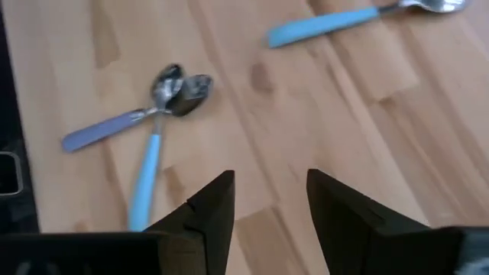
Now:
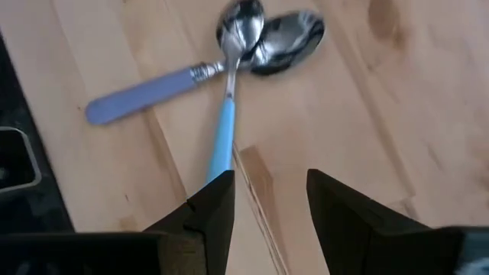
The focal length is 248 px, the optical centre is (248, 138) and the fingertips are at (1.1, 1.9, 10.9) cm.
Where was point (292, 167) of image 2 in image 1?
[196, 180]
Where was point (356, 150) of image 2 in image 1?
[240, 167]
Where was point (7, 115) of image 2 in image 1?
[9, 144]
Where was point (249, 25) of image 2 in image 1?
[175, 82]
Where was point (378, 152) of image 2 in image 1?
[255, 168]
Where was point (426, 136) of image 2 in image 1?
[287, 155]
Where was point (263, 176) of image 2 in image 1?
[177, 186]
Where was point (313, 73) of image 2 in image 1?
[212, 114]
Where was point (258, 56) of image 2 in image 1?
[176, 103]
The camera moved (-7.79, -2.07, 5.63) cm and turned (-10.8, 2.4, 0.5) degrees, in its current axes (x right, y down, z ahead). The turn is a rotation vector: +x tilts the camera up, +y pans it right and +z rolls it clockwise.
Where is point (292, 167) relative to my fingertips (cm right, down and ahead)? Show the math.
Same point in image 1: (196, 180)
Lens distortion: small
Without the rotation = (196, 180) rotated by (10.8, -2.4, -0.5) degrees = (186, 134)
Shift in x = 186 − 292 = -106 px
Pixels from centre = 186 − 248 = -62 px
Depth = (focal length × move right − pixels from centre × move ahead) ÷ shift = (248 × (-7.79) − (-62) × 5.63) ÷ (-106) = (-1931.92 − (-349.06)) ÷ (-106) = -1582.86 ÷ (-106) = 14.9 cm
Right of the camera = (x − centre x) × depth ÷ focal length = (292 − 248) × 14.9 ÷ 248 = 2.6 cm
Down from the camera = (y − centre y) × depth ÷ focal length = (167 − 138) × 14.9 ÷ 248 = 1.7 cm
Offset = (right, down, depth) − fingertips = (2.6, 1.7, 14.9) − (1.1, 1.9, 10.9) = (1.5, -0.2, 4.0) cm
Between the fingers? no
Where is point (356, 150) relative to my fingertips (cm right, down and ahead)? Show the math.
Same point in image 1: (240, 167)
Lens distortion: small
Without the rotation = (240, 167) rotated by (10.8, -2.4, -0.5) degrees = (230, 120)
Shift in x = 230 − 356 = -126 px
Pixels from centre = 230 − 248 = -18 px
Depth = (focal length × move right − pixels from centre × move ahead) ÷ shift = (248 × (-7.79) − (-18) × 5.63) ÷ (-126) = (-1931.92 − (-101.34)) ÷ (-126) = -1830.58 ÷ (-126) = 14.5 cm
Right of the camera = (x − centre x) × depth ÷ focal length = (356 − 248) × 14.5 ÷ 248 = 6.3 cm
Down from the camera = (y − centre y) × depth ÷ focal length = (150 − 138) × 14.5 ÷ 248 = 0.7 cm
Offset = (right, down, depth) − fingertips = (6.3, 0.7, 14.5) − (1.1, 1.9, 10.9) = (5.2, -1.2, 3.6) cm
Between the fingers? no
